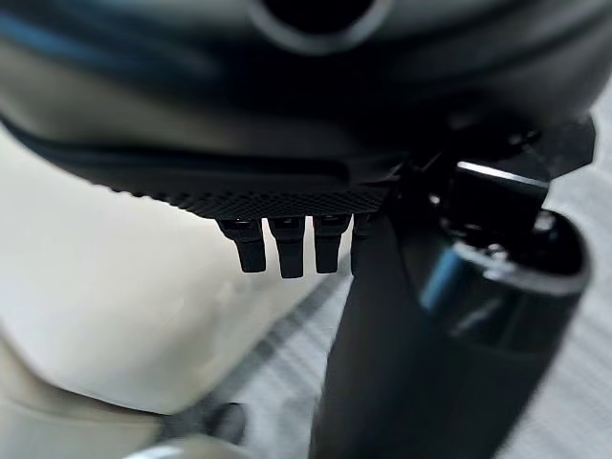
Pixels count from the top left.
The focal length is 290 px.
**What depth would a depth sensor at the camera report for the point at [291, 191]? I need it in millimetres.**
Somewhere near 77 mm.

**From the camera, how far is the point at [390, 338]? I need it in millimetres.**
It's 65 mm away.

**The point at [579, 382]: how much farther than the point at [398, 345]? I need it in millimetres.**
559 mm.

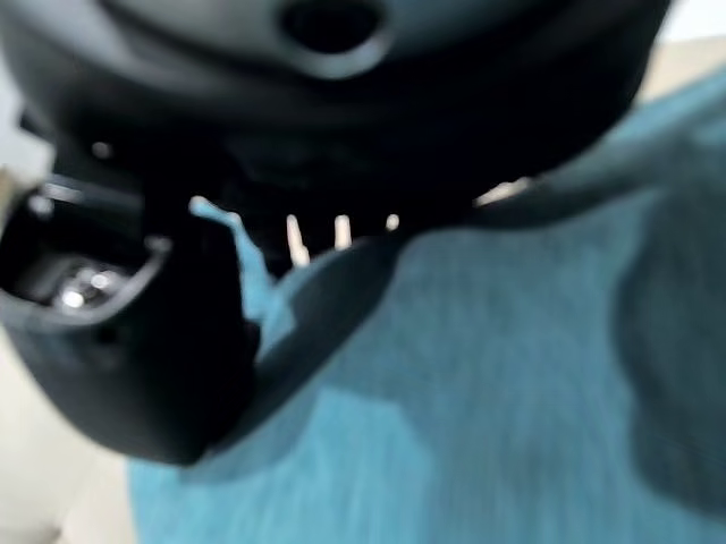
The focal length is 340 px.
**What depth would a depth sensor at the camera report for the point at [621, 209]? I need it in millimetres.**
Somewhere near 86 mm.

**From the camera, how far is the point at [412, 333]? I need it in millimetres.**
It's 81 mm away.

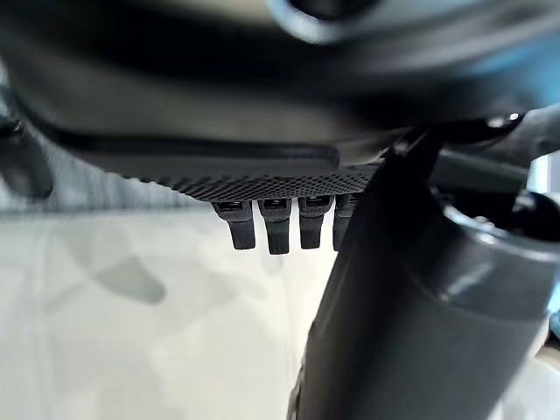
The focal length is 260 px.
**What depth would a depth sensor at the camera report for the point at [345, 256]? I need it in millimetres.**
Somewhere near 75 mm.

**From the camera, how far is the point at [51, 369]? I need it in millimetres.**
It's 219 mm away.

